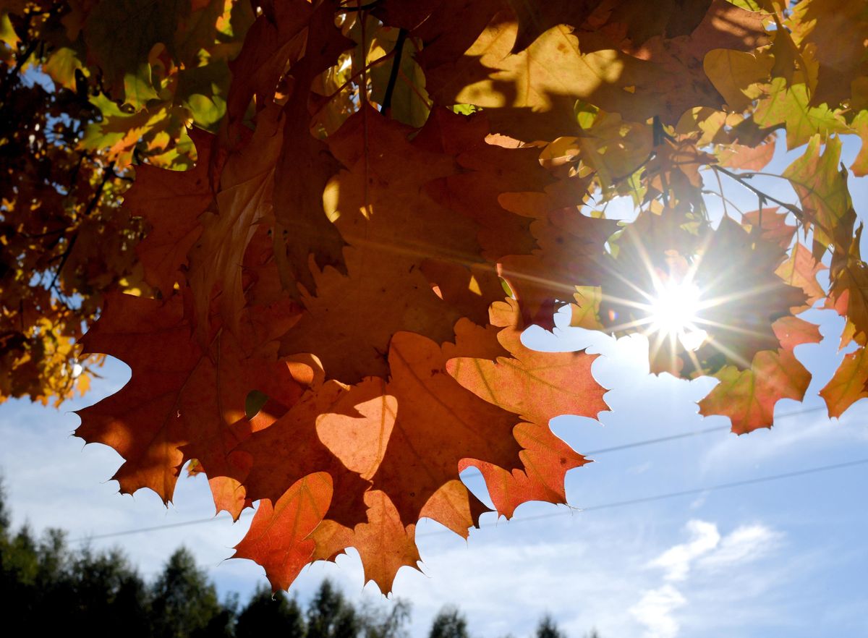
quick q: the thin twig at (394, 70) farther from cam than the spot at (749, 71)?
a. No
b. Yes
a
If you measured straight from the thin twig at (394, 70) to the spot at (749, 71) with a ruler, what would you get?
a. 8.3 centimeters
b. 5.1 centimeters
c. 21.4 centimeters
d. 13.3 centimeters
c
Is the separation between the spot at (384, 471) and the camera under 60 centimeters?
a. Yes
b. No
a
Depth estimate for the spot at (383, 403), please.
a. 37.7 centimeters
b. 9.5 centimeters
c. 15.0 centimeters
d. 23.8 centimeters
a
